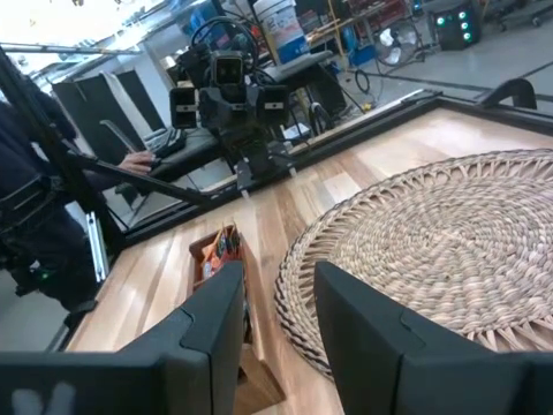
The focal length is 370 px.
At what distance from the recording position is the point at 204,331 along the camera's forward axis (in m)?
0.065

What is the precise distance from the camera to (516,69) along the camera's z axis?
3.390 metres

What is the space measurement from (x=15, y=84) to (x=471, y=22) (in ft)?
17.096

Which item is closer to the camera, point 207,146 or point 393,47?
point 207,146

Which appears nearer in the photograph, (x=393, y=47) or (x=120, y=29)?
(x=120, y=29)

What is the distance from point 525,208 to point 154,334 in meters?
0.423

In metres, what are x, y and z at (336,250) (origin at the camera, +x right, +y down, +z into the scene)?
(0.072, 0.052, 0.462)

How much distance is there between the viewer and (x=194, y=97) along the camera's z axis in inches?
22.73

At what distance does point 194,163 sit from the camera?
111.8 cm

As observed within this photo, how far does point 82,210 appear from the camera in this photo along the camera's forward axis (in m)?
0.764

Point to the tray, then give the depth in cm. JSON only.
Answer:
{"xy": [220, 247], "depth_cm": 45.8}

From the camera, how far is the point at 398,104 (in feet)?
2.720

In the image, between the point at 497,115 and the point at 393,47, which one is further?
the point at 393,47

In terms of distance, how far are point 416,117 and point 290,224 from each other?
37.8 cm

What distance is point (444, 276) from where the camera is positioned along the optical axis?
13.92 inches

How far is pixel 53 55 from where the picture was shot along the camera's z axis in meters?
4.557

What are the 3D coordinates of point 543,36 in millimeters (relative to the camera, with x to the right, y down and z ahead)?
(2581, -1665, 3867)

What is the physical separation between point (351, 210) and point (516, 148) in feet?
0.724
